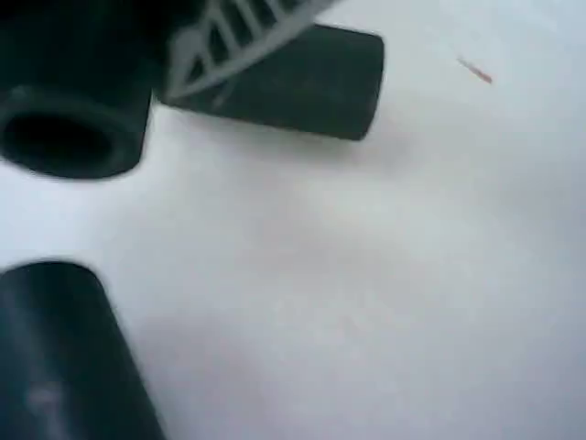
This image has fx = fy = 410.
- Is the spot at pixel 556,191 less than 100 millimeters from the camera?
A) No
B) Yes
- B)
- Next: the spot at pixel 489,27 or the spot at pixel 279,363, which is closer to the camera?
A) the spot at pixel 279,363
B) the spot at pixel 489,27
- A)
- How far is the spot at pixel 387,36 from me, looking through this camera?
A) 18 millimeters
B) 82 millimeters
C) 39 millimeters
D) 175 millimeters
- B)
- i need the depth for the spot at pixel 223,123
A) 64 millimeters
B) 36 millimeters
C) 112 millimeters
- A)
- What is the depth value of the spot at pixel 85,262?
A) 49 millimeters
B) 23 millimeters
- A)
